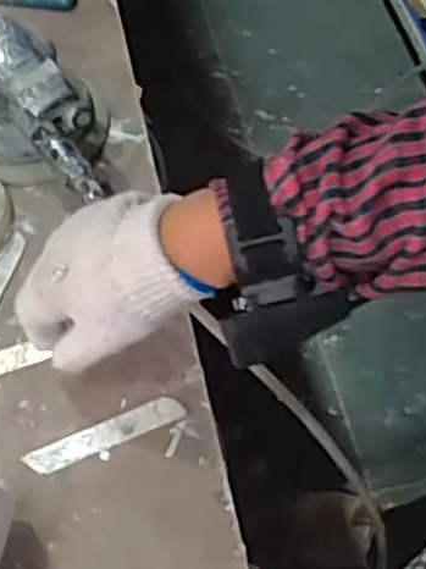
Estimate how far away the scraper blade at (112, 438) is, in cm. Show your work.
Edge pixels: (29, 467), (182, 404)
Actual size: about 10.4 cm
Size in pixels = sqrt((182 - 29)^2 + (467 - 404)^2) = 165 px
Focal length: about 800 px
Distance from the camera = focal length * actual size / size in pixels = 800 * 10.4 / 165 = 50.4 cm
